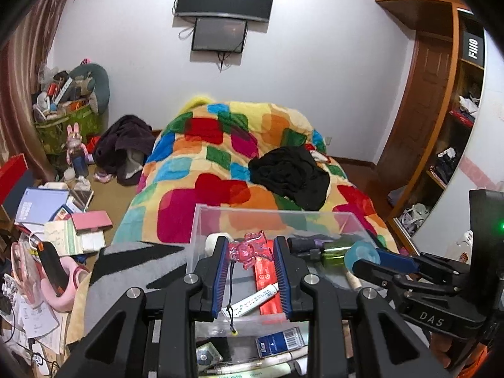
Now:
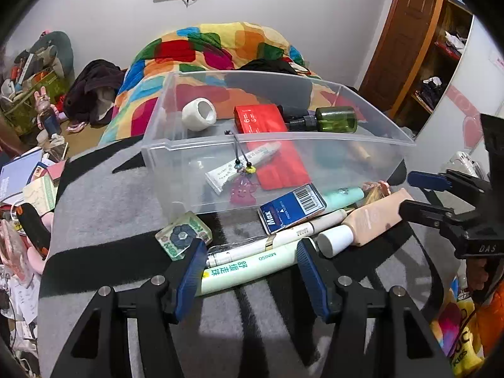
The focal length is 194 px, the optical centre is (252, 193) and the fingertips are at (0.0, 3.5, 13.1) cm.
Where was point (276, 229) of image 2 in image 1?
[266, 355]
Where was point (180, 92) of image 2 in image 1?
[205, 216]
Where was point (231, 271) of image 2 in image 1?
out of view
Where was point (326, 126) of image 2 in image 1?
[327, 261]
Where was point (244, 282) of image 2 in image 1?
out of view
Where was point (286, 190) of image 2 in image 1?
[278, 328]
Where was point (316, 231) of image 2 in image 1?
[293, 358]
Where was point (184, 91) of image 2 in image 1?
[207, 215]
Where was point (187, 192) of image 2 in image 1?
[207, 323]
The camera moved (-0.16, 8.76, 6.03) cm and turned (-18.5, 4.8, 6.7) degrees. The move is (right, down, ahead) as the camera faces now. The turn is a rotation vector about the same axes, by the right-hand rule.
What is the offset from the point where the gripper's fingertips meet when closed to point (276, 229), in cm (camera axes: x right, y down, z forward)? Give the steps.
In image 1: (266, 355)
Lens distortion: too large to triangulate
Estimated depth ≈ 14.3 cm
Right of the camera = (x - centre x) × depth / focal length = (276 - 252) × 14.3 / 194 = 1.8 cm
Down from the camera = (y - centre y) × depth / focal length = (229 - 193) × 14.3 / 194 = 2.7 cm
From the fingertips = (right, down, depth) - fingertips = (1.8, 2.7, 14.3) - (0.0, 3.5, 13.1) = (1.8, -0.8, 1.2) cm
Between the fingers? maybe
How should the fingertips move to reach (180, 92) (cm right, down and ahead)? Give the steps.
In image 1: (205, 216)
Lens distortion: too large to triangulate
Estimated depth ≈ 20.5 cm
Right of the camera ≈ -8.8 cm
Down from the camera ≈ -12.5 cm
From the fingertips = (right, down, depth) - fingertips = (-8.8, -12.5, 20.5) - (0.0, 3.5, 13.1) = (-8.8, -16.0, 7.4) cm
Between the fingers? no
